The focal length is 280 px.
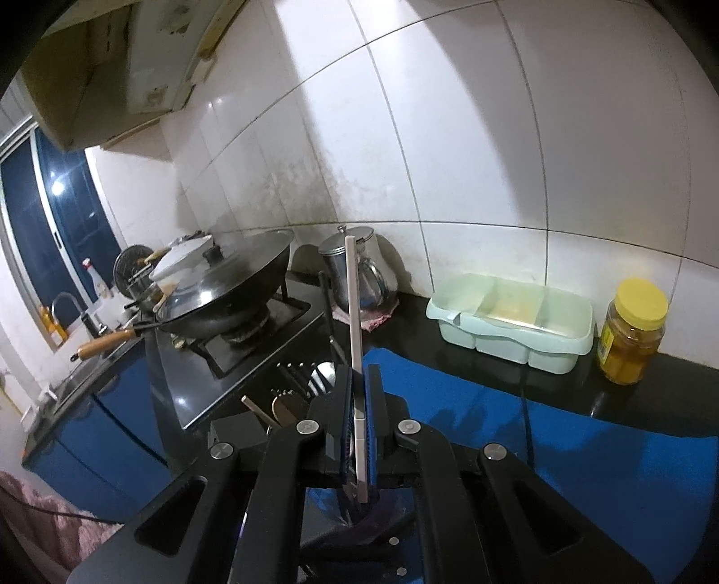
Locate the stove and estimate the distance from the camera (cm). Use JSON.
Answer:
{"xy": [252, 358], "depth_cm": 49.6}

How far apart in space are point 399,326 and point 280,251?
9.63 inches

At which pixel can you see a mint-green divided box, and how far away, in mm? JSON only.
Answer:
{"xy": [513, 333], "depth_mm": 286}

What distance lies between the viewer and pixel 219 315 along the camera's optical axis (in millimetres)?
412

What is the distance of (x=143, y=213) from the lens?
117.0cm

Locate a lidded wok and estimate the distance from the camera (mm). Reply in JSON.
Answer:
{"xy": [225, 288], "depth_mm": 400}

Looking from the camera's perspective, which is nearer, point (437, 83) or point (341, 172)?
point (437, 83)

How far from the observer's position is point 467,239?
37.7 centimetres

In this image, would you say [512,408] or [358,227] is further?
[358,227]

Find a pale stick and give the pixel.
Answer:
(354,315)

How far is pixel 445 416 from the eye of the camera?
0.295 m

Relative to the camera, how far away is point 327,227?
1.944ft

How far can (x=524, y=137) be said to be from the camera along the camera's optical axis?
0.770 ft

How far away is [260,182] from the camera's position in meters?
0.674

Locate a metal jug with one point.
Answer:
[373,279]

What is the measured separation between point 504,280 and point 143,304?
1410mm

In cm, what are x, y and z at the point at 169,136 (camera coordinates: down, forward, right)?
(-90.0, 104.0, -104.7)

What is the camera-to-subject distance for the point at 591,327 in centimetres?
23.8

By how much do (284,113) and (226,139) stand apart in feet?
1.137

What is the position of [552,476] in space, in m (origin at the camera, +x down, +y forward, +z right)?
(0.174, 0.182, 0.191)

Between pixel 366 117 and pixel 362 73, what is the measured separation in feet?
0.251

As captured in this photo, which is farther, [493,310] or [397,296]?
[397,296]
